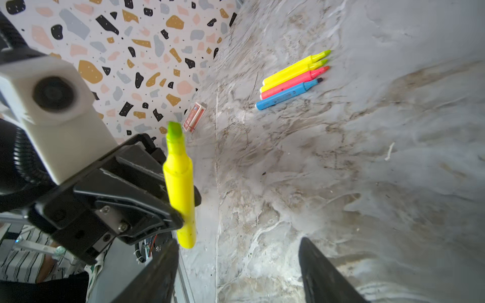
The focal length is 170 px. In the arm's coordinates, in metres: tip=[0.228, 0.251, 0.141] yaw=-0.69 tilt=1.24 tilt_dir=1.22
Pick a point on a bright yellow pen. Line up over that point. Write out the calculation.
Bright yellow pen: pixel (181, 188)
Where the gripper would land: (325, 261)
Error right in the image ≈ -0.010 m
Error up in the image ≈ 0.024 m
Image right, in the arm's axes = (cos(yaw), sin(yaw)) = (cos(-0.69), sin(-0.69)) = (0.771, -0.637)
Image up, in the arm's axes = (-sin(yaw), cos(yaw)) = (0.637, 0.771)
Move = error right · image right + error up · image up = -0.010 · (0.771, -0.637) + 0.024 · (0.637, 0.771) = (0.008, 0.025) m
New position = tip + move = (0.228, 0.251) + (0.008, 0.025) = (0.236, 0.276) m
Length of the move = √(0.008² + 0.025²) = 0.026 m
Lined up to begin with (within 0.02 m)? 0.026 ≥ 0.02, so no
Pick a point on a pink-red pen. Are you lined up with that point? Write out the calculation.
Pink-red pen: pixel (293, 84)
Where the gripper would land: (325, 261)
Error right in the image ≈ 0.027 m, ignoring height (the point only appears left of the landing spot because of the viewpoint)
Error up in the image ≈ 0.228 m
Image right, in the arm's axes = (cos(yaw), sin(yaw)) = (cos(-0.69), sin(-0.69)) = (0.771, -0.637)
Image up, in the arm's axes = (-sin(yaw), cos(yaw)) = (0.637, 0.771)
Move = error right · image right + error up · image up = 0.027 · (0.771, -0.637) + 0.228 · (0.637, 0.771) = (0.166, 0.159) m
New position = tip + move = (0.228, 0.251) + (0.166, 0.159) = (0.394, 0.410) m
Length of the move = √(0.166² + 0.159²) = 0.230 m
Lined up (within 0.02 m)? 0.230 ≥ 0.02, so no
